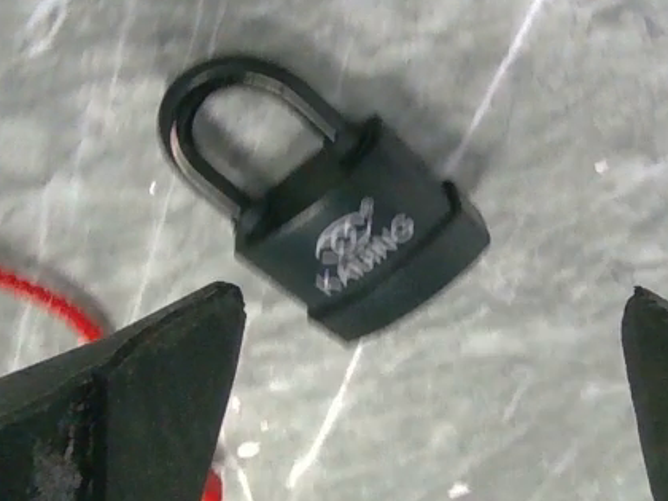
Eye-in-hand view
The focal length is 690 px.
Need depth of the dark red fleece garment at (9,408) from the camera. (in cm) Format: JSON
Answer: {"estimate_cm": null}
distance from camera to the spot at pixel (476,220)? (in cm) Format: JSON
Answer: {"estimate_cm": 19}
How much farther from the viewer is the spot at pixel (565,166) than the black padlock at (344,220)? (in cm) Format: JSON
Answer: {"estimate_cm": 3}
Please estimate how far the spot at pixel (449,69) lies from the spot at pixel (253,417). (in cm) Format: JSON
Answer: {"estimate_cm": 15}
